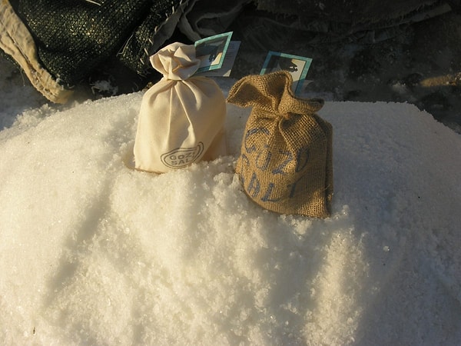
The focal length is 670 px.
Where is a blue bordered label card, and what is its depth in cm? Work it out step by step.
Location: (289, 66)
Edge pixels: (266, 58), (306, 74)
Apparent span = sqrt((306 - 266)^2 + (74 - 58)^2) = 43 px
True span: about 5.6 cm
Distance from the camera = focal length * true span / apparent span = 670 * 5.6 / 43 = 87.3 cm
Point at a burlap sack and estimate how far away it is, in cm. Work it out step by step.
Location: (284, 148)
Edge pixels: (261, 75), (306, 215)
Apparent span = sqrt((306 - 261)^2 + (215 - 75)^2) = 147 px
True span: about 17.4 cm
Distance from the camera = focal length * true span / apparent span = 670 * 17.4 / 147 = 79.3 cm
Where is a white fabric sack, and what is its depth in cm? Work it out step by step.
Location: (180, 114)
Edge pixels: (174, 168), (187, 45)
Apparent span = sqrt((187 - 174)^2 + (168 - 45)^2) = 124 px
True span: about 15.8 cm
Distance from the camera = focal length * true span / apparent span = 670 * 15.8 / 124 = 85.4 cm
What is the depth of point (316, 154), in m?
0.778
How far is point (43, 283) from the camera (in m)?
0.871
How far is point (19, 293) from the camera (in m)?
0.881
